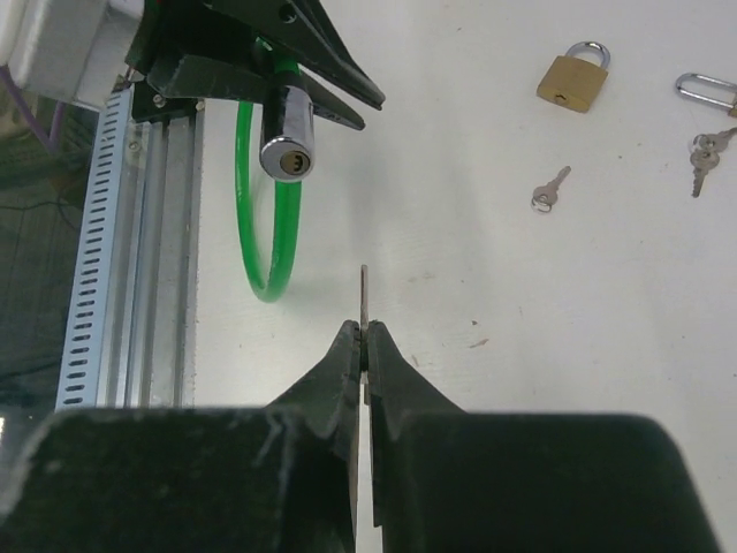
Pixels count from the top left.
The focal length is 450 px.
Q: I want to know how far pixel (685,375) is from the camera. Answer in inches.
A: Pixel (685,375) sits about 12.3 in away.
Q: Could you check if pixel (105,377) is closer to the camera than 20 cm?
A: no
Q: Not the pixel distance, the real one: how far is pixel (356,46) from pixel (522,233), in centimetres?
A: I'd say 26.5 cm.
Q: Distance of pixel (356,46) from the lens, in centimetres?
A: Pixel (356,46) sits about 46.3 cm away.
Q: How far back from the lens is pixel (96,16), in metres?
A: Pixel (96,16) sits about 0.124 m away.
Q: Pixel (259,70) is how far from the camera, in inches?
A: That's 8.4 in.
